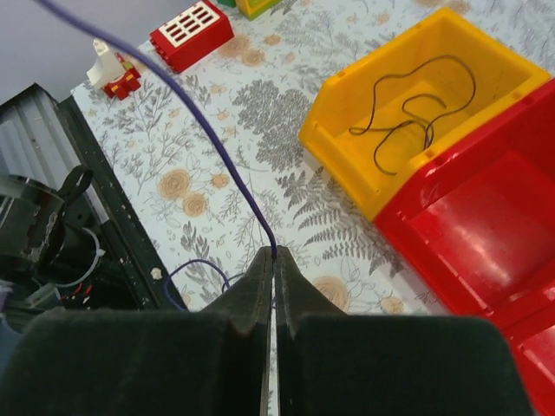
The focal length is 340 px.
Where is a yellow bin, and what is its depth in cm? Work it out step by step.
Location: (368, 175)
Endpoints: (327, 167), (490, 38)
Span in pixels = sqrt((490 - 327)**2 + (167 - 38)**2) = 208 px
Real span ~ 18.1 cm
Depth = focal length * real span / span in pixels = 340 * 18.1 / 208 = 29.6 cm
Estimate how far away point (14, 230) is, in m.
0.26
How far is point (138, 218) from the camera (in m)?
0.39
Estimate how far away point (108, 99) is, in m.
0.48
